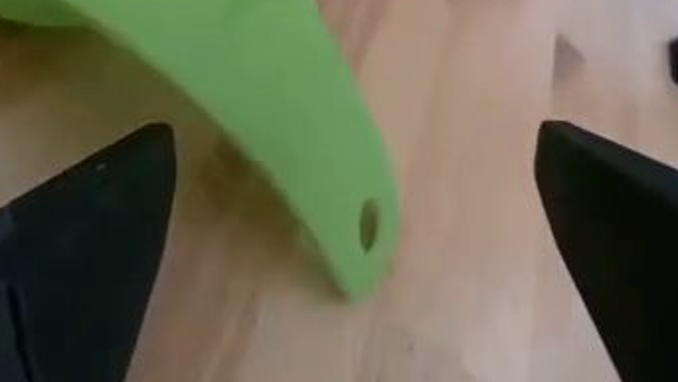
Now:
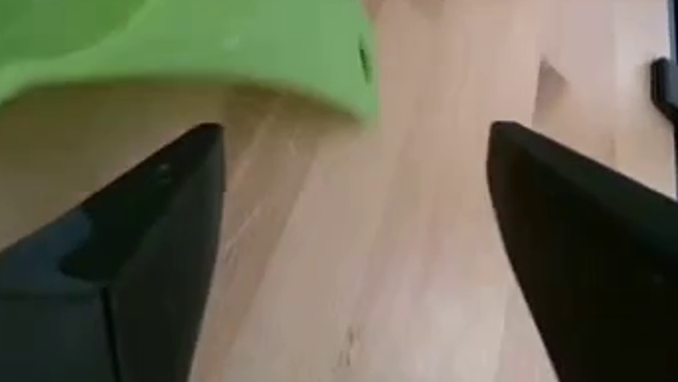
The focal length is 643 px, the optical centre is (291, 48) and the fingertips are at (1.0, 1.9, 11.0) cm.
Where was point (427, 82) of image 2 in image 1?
[447, 52]
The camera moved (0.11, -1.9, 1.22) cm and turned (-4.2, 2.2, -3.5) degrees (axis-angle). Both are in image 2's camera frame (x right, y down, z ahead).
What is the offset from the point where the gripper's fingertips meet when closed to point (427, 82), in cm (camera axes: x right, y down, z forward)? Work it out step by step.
Match in image 1: (447, 52)
Lens distortion: small
Corrected for the turn = (447, 52) rotated by (4.2, -2.2, 3.5) degrees = (422, 14)
Shift in y = 14 - 82 = -68 px
Pixels from centre = 14 - 48 = -34 px
Depth = (focal length * move down - pixels from centre * move ahead) / shift = (643 * (-1.9) - (-34) * 1.22) / (-68) = (-1221.7 - (-41.48)) / (-68) = -1180.22 / (-68) = 17.4 cm
Right of the camera = (x - centre x) * depth / focal length = (427 - 291) * 17.4 / 643 = 3.7 cm
Down from the camera = (y - centre y) * depth / focal length = (82 - 48) * 17.4 / 643 = 0.9 cm
Offset = (right, down, depth) - fingertips = (3.7, 0.9, 17.4) - (1.0, 1.9, 11.0) = (2.7, -1.0, 6.4) cm
Is that point where the fingertips would close? no
